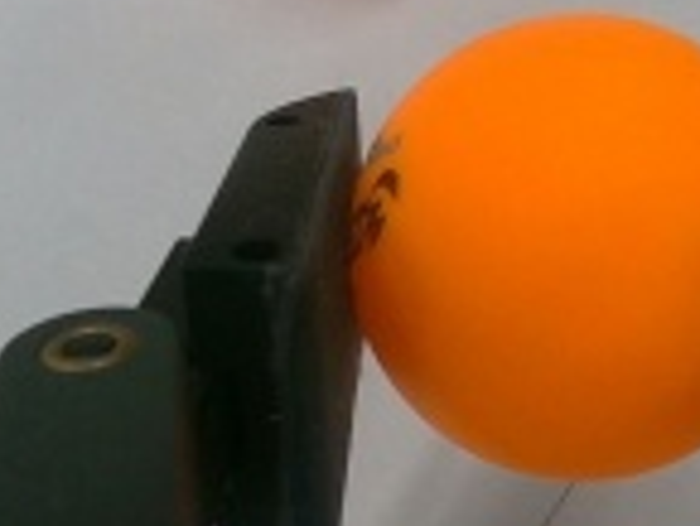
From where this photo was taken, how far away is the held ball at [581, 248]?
8.4 centimeters

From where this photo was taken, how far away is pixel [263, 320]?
8.1 centimeters

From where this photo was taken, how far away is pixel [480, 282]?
8.8 centimeters

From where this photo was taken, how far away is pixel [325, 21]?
18.0 centimeters

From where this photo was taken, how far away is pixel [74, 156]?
17.3 centimeters

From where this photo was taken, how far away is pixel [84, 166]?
17.2 centimeters

